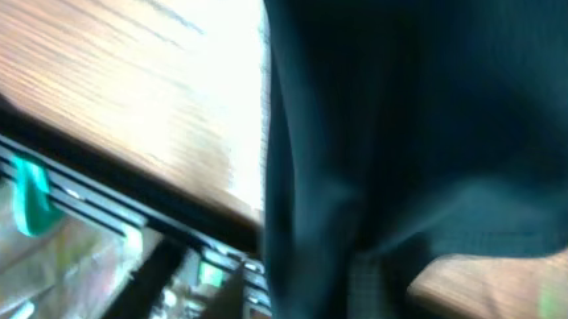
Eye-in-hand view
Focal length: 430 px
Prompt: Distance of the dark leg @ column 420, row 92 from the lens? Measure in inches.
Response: 6.4 inches

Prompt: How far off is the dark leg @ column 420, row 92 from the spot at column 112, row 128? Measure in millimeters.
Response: 197 millimeters

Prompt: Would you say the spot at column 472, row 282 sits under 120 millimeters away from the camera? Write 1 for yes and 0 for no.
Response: 0

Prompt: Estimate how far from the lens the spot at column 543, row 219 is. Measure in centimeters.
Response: 17.2 centimeters

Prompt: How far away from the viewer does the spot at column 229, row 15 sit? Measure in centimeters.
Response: 18.8 centimeters

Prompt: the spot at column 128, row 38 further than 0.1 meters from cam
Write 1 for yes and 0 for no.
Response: 1

